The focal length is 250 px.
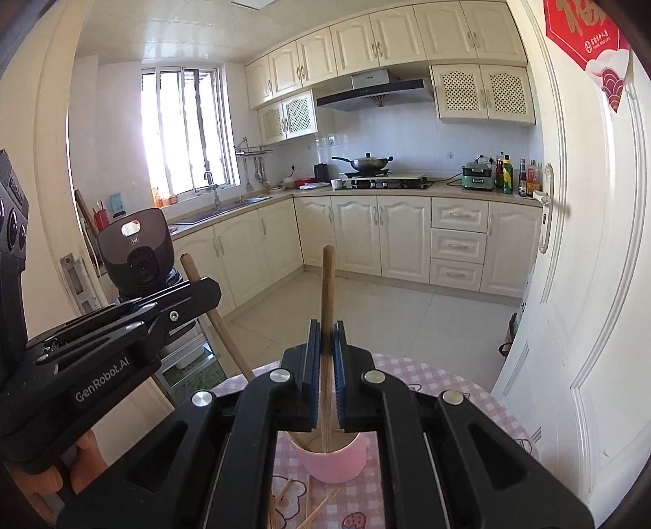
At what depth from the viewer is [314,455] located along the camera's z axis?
0.578ft

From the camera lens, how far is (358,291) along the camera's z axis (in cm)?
200.9

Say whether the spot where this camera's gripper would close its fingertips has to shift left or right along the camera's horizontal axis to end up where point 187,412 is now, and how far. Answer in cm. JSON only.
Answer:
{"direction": "left", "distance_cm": 4.2}

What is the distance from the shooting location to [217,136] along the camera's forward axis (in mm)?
2119

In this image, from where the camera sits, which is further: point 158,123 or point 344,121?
point 344,121

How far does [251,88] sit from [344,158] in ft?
4.23

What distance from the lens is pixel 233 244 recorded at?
1.73 meters

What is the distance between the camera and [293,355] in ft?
0.32

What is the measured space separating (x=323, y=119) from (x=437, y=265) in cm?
164.7

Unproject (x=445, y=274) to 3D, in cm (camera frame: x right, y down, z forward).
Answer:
(87.9, 6.6, 169.5)

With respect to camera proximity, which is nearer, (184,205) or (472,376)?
(472,376)

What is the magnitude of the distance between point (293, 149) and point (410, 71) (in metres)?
1.57

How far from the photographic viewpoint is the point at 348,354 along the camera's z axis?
95 mm

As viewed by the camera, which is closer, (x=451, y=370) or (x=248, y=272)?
(x=451, y=370)

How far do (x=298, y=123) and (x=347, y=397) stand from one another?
2.50 meters

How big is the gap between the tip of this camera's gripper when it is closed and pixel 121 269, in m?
0.83

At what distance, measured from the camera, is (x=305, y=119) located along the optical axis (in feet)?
6.78

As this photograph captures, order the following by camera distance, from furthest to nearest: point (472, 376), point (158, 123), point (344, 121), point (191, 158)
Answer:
point (344, 121)
point (191, 158)
point (158, 123)
point (472, 376)

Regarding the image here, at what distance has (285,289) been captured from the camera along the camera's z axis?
7.147ft

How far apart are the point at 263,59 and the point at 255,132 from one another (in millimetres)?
848

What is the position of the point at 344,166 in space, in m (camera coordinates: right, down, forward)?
(0.189, -0.968, 2.333)

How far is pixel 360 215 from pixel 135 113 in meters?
2.07

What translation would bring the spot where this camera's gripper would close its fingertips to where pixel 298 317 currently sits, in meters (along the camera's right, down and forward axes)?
(-0.193, 0.338, 1.646)

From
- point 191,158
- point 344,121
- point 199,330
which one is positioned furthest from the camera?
point 344,121

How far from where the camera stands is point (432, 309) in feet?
5.31

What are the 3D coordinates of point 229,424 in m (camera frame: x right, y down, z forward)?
(-0.030, 0.050, 0.063)

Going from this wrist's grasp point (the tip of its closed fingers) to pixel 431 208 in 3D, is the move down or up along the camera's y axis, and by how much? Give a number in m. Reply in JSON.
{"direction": "up", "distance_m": 0.417}
